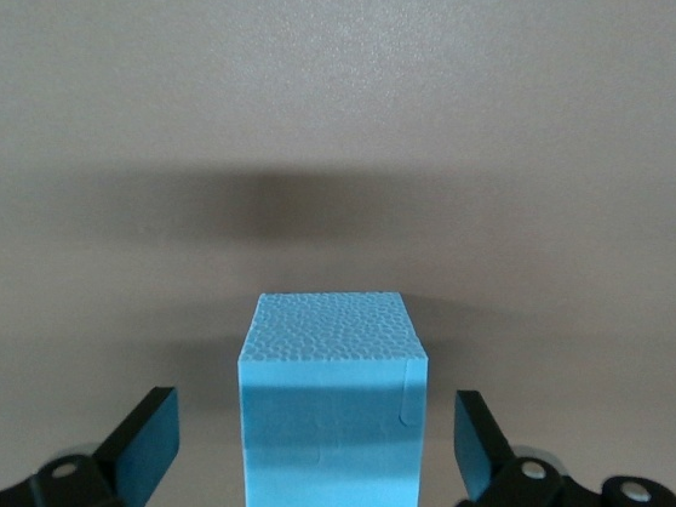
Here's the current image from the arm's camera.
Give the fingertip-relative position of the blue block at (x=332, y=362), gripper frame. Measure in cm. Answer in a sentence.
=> The blue block at (x=332, y=362) is 0.6 cm right, 2.2 cm up and 2.1 cm back.
